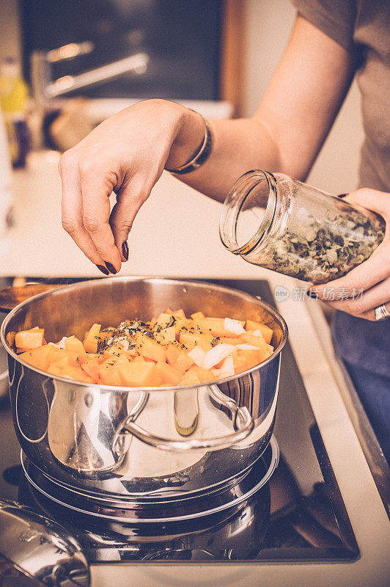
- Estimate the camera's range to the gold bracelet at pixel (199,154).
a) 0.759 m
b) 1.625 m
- a) 0.759 m
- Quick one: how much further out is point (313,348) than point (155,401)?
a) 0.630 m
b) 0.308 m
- b) 0.308 m
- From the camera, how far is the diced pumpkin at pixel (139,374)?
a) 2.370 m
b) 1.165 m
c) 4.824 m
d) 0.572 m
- d) 0.572 m
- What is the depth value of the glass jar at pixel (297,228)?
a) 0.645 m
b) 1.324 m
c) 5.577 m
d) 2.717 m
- a) 0.645 m
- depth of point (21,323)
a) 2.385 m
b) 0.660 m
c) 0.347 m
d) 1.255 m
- b) 0.660 m
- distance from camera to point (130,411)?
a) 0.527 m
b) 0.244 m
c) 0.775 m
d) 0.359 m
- a) 0.527 m
